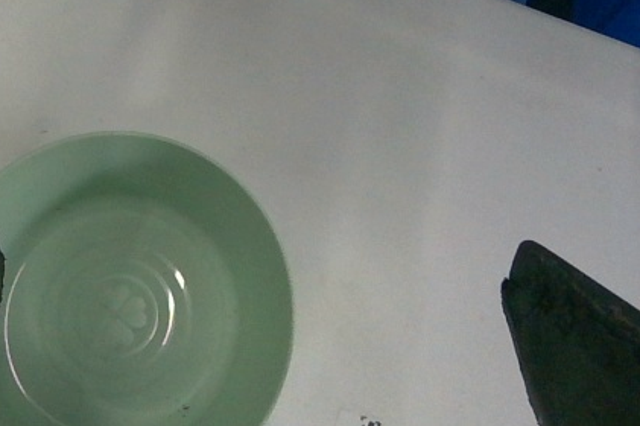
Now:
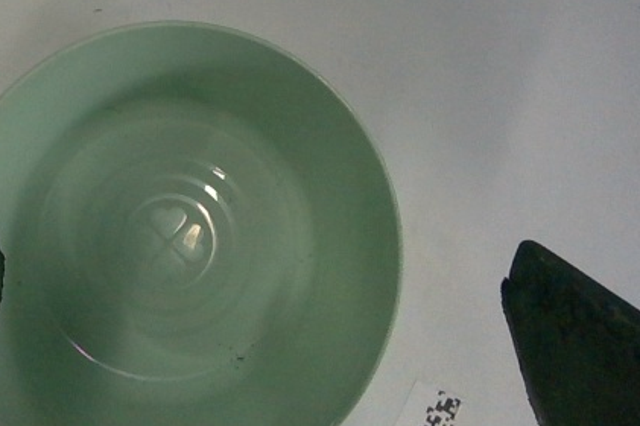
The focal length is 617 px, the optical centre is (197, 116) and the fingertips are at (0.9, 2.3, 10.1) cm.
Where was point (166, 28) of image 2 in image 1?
[99, 138]
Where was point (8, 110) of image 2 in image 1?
out of view
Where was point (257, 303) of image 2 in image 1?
[196, 360]
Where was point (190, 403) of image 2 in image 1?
out of view
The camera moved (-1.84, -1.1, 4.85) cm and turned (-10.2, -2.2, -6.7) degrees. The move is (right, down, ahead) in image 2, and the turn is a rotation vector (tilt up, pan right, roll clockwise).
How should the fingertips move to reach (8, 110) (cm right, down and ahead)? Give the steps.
In image 1: out of view, so can't triangulate
Depth by eye ≈ 16.8 cm
Right of the camera = (x − centre x) × depth ÷ focal length = (8 − 197) × 16.8 ÷ 617 = -5.1 cm
Down from the camera = (y − centre y) × depth ÷ focal length = (110 − 116) × 16.8 ÷ 617 = -0.2 cm
From the fingertips = (right, down, depth) − fingertips = (-5.1, -0.2, 16.8) − (0.9, 2.3, 10.1) = (-6.0, -2.5, 6.7) cm
Between the fingers? no
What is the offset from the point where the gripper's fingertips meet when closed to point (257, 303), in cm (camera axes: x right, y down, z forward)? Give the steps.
In image 1: (196, 360)
Lens distortion: small
Corrected for the turn = (196, 360) rotated by (10.2, 2.2, 6.7) degrees = (198, 240)
Parallax in y = 240 − 303 = -63 px
Pixels from centre = 240 − 116 = 124 px
Depth = (focal length × move down − pixels from centre × move ahead) ÷ parallax = (617 × (-1.1) − 124 × 4.85) ÷ (-63) = (-678.7 − 601.4) ÷ (-63) = -1280.1 ÷ (-63) = 20.3 cm
Right of the camera = (x − centre x) × depth ÷ focal length = (257 − 197) × 20.3 ÷ 617 = 2.0 cm
Down from the camera = (y − centre y) × depth ÷ focal length = (303 − 116) × 20.3 ÷ 617 = 6.2 cm
From the fingertips = (right, down, depth) − fingertips = (2.0, 6.2, 20.3) − (0.9, 2.3, 10.1) = (1.1, 3.9, 10.2) cm
Between the fingers? no
